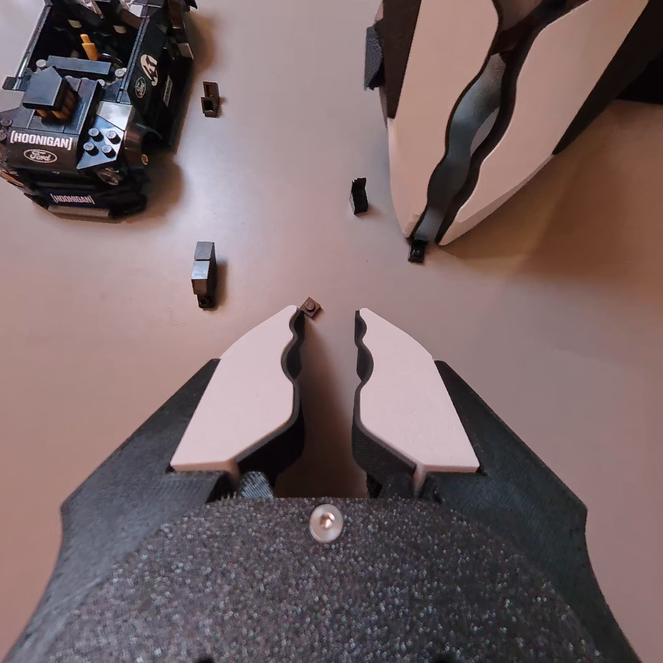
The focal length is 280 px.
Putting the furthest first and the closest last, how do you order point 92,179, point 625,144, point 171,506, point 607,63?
point 625,144, point 92,179, point 607,63, point 171,506

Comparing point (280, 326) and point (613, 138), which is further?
point (613, 138)

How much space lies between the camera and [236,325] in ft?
0.476

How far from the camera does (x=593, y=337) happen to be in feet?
0.489

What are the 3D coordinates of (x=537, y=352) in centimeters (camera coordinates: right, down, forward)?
(10.9, 1.1, 14.7)

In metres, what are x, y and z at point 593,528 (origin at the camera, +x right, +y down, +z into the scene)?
(0.122, 0.092, 0.130)

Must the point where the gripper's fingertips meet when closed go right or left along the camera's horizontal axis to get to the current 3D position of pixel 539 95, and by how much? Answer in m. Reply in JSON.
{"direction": "right", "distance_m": 0.077}

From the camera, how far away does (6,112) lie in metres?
0.133

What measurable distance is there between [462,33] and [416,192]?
5.1 cm

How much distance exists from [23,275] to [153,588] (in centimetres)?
18.4

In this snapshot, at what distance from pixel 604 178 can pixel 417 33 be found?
15.5 cm

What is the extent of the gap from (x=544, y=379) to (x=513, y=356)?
19 millimetres

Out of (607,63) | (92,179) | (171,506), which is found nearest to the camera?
(171,506)

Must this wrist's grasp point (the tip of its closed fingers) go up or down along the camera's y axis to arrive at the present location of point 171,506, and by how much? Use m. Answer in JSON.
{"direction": "down", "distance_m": 0.043}

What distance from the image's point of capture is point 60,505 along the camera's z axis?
125 mm

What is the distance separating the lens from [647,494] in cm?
13.4

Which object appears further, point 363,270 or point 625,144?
point 625,144

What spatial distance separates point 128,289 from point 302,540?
154 mm

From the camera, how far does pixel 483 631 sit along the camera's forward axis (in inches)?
1.51

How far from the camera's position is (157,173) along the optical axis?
6.34 inches

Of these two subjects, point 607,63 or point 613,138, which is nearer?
point 607,63

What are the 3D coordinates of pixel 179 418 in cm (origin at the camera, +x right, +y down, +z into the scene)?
(-3.9, 2.2, 7.2)

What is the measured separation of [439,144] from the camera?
0.116 meters

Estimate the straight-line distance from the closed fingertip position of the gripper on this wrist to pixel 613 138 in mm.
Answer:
213

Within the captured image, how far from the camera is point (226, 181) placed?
161 millimetres

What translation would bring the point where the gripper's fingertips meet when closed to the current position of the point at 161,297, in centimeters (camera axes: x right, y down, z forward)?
(-8.8, -0.9, 0.3)
